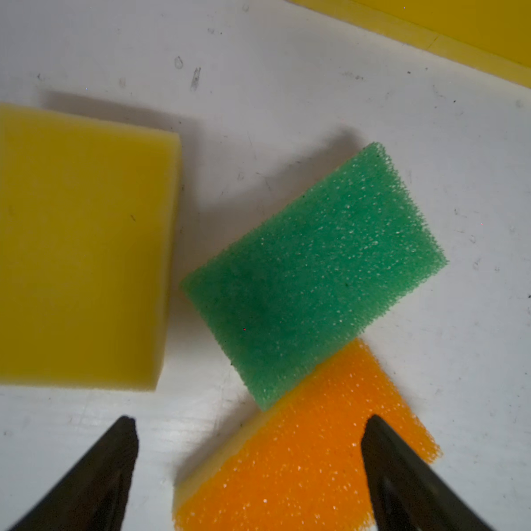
If pixel rows were numbered from the bottom of the photo upward, which of the green sponge at (291, 292) or the yellow block at (79, 194) would sit on a lower-numbered row? The green sponge
To push the green sponge at (291, 292) toward the yellow block at (79, 194), which side of the green sponge at (291, 292) does my hand go on, right or left, from the camera's view? Right
If the green sponge at (291, 292) shifted slightly right in the frame, would the horizontal distance between the green sponge at (291, 292) and the yellow block at (79, 194) shrink? No
